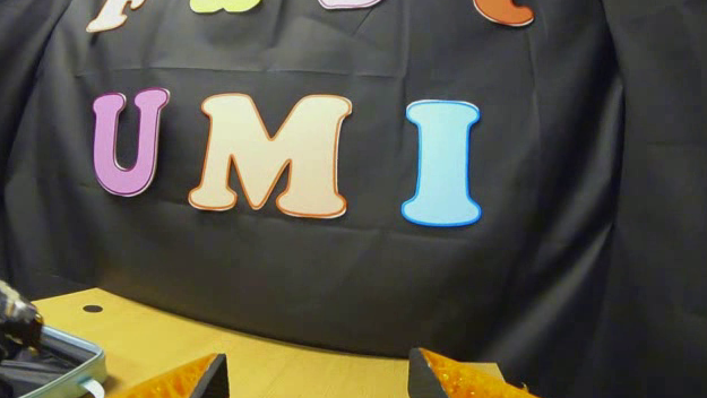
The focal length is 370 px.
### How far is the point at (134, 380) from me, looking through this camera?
Roughly 482 millimetres from the viewpoint.

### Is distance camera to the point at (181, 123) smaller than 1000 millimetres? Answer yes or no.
Yes.

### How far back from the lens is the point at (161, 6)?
The depth is 820 millimetres.

